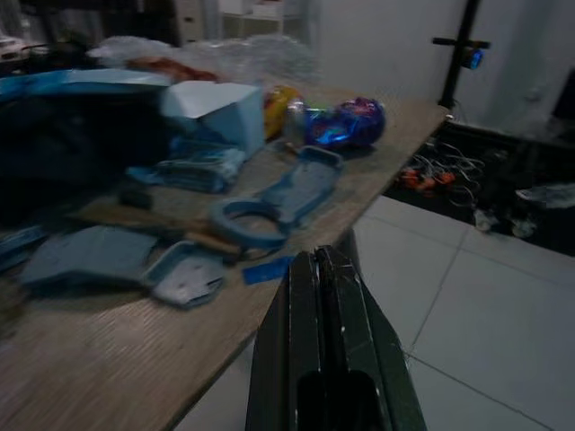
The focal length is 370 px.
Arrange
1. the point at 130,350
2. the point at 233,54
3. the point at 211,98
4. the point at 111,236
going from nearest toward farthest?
1. the point at 130,350
2. the point at 111,236
3. the point at 211,98
4. the point at 233,54

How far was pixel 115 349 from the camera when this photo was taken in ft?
0.680

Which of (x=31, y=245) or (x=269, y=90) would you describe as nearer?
(x=31, y=245)

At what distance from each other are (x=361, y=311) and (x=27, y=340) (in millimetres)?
221

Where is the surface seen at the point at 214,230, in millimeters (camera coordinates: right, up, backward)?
(-58, -12, -280)

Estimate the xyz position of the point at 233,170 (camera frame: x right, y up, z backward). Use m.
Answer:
(-0.056, 0.043, -0.359)

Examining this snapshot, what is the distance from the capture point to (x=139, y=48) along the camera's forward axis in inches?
22.86

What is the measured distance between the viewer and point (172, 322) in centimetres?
22.2

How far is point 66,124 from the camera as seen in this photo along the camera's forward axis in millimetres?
323

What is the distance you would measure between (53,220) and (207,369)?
0.203 metres

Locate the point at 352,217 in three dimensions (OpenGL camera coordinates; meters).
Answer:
(0.052, -0.003, -0.312)

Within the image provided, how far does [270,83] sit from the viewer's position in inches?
17.51

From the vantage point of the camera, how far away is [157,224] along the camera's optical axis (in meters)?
0.291

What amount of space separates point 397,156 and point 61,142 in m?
0.327

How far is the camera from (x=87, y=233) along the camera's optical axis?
273 millimetres

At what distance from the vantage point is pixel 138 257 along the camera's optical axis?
10.21 inches

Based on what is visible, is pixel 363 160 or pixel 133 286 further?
pixel 363 160

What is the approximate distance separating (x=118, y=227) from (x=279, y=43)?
304 mm

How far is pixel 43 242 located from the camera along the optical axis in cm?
28.4

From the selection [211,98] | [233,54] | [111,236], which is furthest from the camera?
[233,54]

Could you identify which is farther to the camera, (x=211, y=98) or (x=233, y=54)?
(x=233, y=54)

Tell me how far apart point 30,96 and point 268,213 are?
22.1cm

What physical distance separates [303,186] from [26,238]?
0.738 ft
